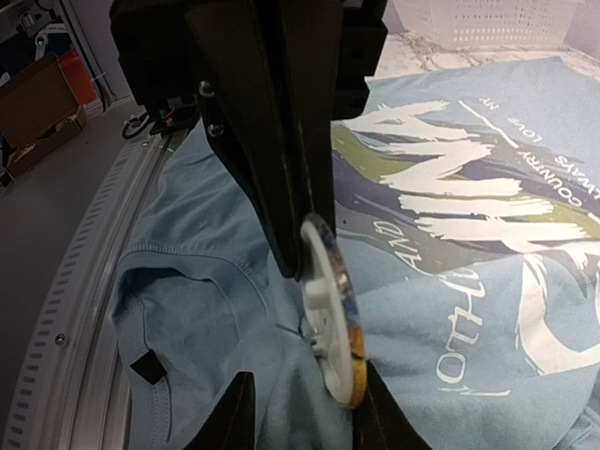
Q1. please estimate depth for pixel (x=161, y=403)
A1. It's 141 millimetres away.

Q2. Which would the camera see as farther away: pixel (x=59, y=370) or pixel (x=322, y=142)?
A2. The more distant is pixel (x=59, y=370).

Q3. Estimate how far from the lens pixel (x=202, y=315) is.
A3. 180 millimetres from the camera.

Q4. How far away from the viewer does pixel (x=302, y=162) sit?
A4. It's about 76 millimetres away.

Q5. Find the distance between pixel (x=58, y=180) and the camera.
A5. Estimated at 411 millimetres.

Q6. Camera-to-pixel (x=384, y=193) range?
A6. It's about 220 millimetres away.

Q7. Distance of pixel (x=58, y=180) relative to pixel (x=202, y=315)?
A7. Close to 407 millimetres.

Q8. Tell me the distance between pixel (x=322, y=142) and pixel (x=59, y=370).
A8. Close to 238 millimetres.

